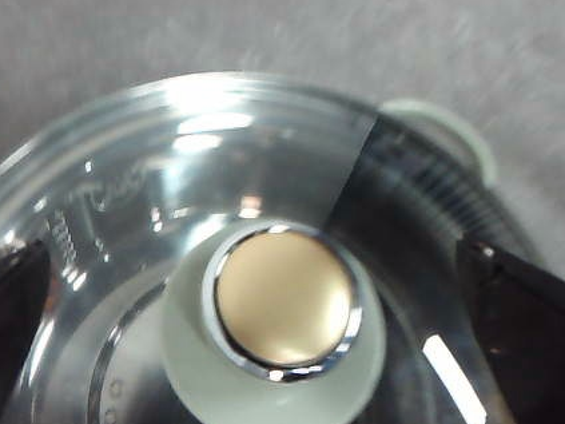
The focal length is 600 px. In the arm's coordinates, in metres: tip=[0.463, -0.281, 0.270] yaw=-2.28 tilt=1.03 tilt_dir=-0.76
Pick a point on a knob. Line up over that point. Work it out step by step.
Knob: at (277, 328)
Where the gripper would land: (241, 333)
Error right in the picture ≈ 0.009 m
Error up in the picture ≈ 0.001 m
Picture right, in the arm's axes = (cos(yaw), sin(yaw)) = (cos(-2.28), sin(-2.28)) = (-0.651, -0.759)
Picture up, in the arm's axes = (-sin(yaw), cos(yaw)) = (0.759, -0.651)
Move = error right · picture right + error up · picture up = 0.009 · (-0.651, -0.759) + 0.001 · (0.759, -0.651) = (-0.005, -0.007) m
Goal = tip + move = (0.463, -0.281) + (-0.005, -0.007) = (0.458, -0.288) m
Length of the move = √((-0.005)² + (-0.007)²) = 0.009 m
Lined up before moving (within 0.02 m)? 0.009 < 0.02, so yes
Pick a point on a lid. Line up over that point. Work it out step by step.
Lid: at (150, 174)
Where the gripper would land: (241, 333)
Error right in the picture ≈ -0.040 m
Error up in the picture ≈ 0.095 m
Picture right, in the arm's axes = (cos(yaw), sin(yaw)) = (cos(-2.28), sin(-2.28)) = (-0.651, -0.759)
Picture up, in the arm's axes = (-sin(yaw), cos(yaw)) = (0.759, -0.651)
Move = error right · picture right + error up · picture up = -0.040 · (-0.651, -0.759) + 0.095 · (0.759, -0.651) = (0.098, -0.031) m
Goal = tip + move = (0.463, -0.281) + (0.098, -0.031) = (0.561, -0.312) m
Length of the move = √(0.098² + (-0.031)²) = 0.103 m
Lined up before moving (within 0.02 m)? 0.103 ≥ 0.02, so no
